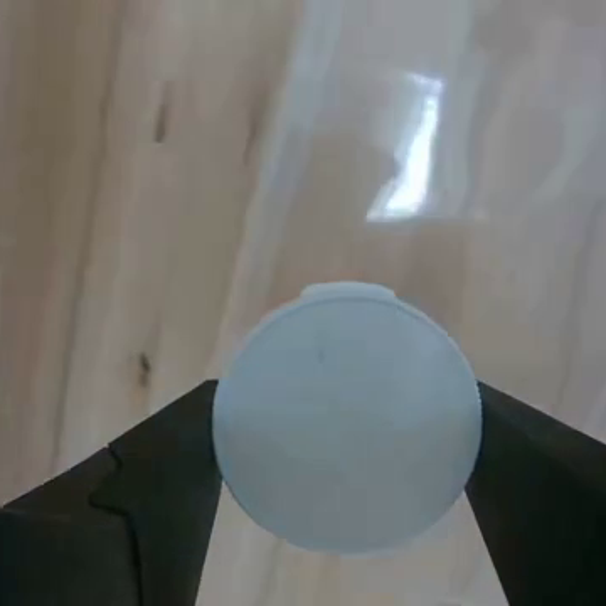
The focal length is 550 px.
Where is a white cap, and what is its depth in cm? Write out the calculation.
Pixel: (347, 413)
Opposite edges: (253, 517), (442, 328)
Size in the image = sqrt((442 - 253)^2 + (517 - 328)^2) = 267 px
Real size ≈ 4.3 cm
Distance from the camera = focal length * real size / size in the image = 550 * 4.3 / 267 = 8.9 cm
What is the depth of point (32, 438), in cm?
18.0
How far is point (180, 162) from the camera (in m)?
0.162
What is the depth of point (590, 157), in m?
0.164
